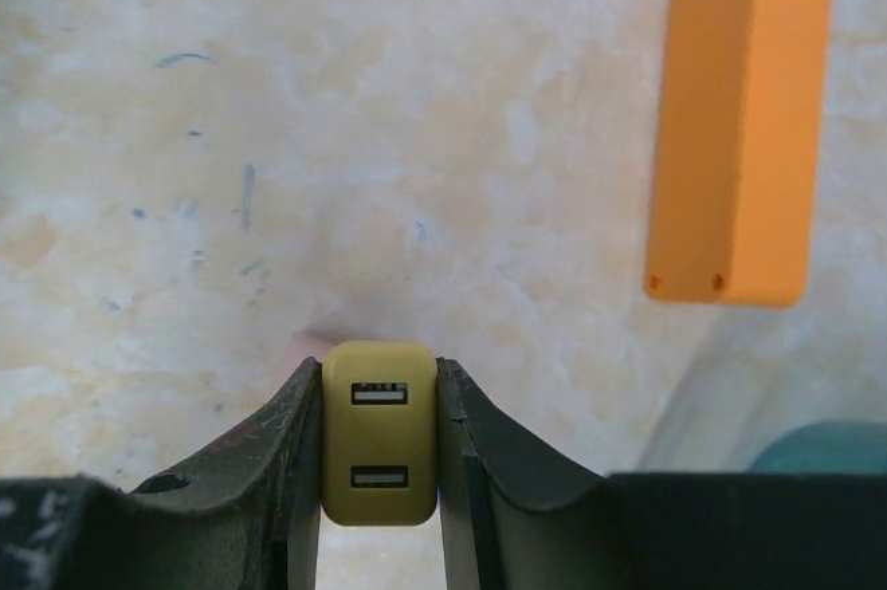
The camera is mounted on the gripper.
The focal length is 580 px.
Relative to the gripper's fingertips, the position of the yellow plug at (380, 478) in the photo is lower.
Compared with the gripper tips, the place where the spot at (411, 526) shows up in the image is lower.
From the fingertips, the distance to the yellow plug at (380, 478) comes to 0.031 metres.
